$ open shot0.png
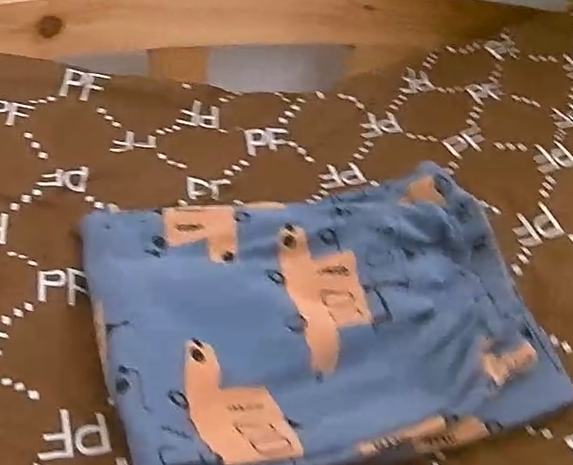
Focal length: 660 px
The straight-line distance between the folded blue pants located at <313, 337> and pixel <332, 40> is 14.6 in.
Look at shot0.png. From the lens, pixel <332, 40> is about 23.5 in away.
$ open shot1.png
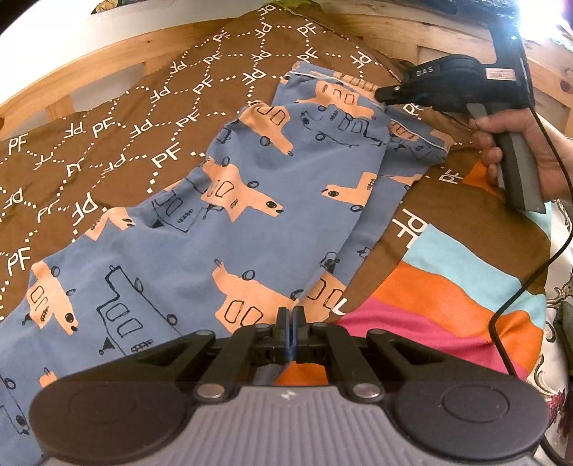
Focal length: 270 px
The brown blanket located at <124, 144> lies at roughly 10.4 in from the camera.
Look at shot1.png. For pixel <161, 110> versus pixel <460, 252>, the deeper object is pixel <161, 110>.
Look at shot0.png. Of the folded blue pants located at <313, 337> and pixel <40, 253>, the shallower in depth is the folded blue pants located at <313, 337>.
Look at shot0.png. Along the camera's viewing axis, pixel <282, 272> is 13.7 in out.
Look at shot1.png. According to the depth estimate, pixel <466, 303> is 6.1 in from the camera.
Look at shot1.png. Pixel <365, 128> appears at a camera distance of 10.0 in.
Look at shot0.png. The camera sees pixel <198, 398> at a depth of 10.8 in.
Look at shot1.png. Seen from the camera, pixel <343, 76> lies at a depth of 11.8 in.
